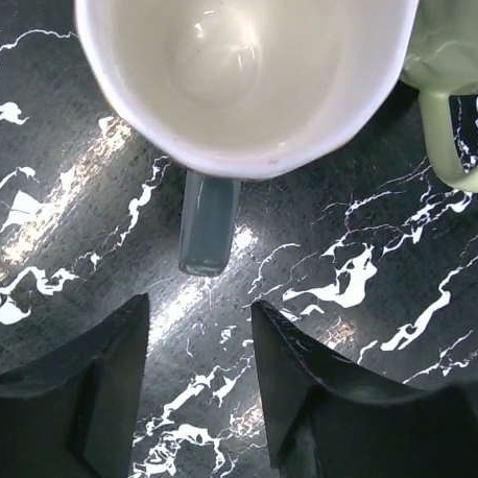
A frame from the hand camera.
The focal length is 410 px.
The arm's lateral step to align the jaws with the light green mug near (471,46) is 94 mm right.
